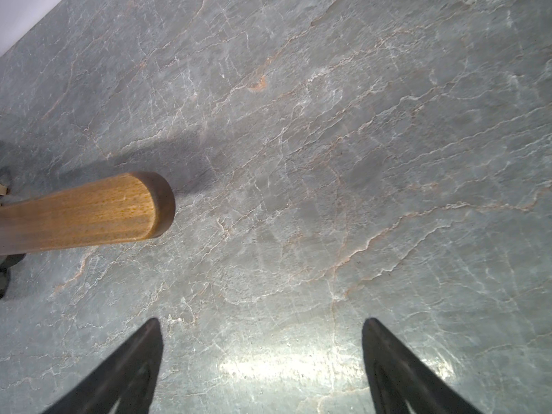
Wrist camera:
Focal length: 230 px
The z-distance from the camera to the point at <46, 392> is 0.298m.
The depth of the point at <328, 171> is 0.201m.
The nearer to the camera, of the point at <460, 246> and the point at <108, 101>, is the point at <460, 246>.
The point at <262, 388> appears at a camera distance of 0.205m.
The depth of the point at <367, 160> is 0.192m.
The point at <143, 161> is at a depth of 0.273m.
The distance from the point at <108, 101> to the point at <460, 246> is 0.417m.
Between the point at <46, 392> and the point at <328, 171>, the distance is 0.452m.
